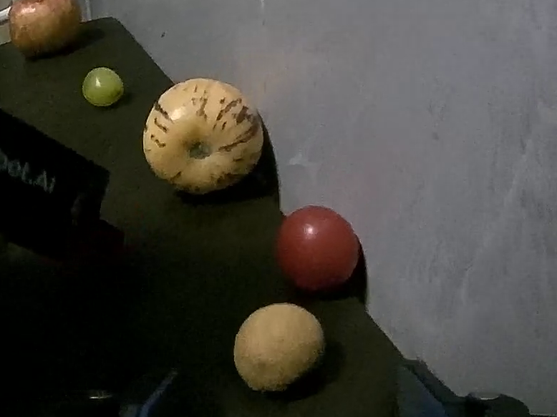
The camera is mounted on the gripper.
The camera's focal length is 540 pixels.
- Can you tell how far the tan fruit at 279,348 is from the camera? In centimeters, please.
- Its depth is about 15.6 centimeters.
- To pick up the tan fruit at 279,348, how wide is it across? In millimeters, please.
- roughly 29 millimeters
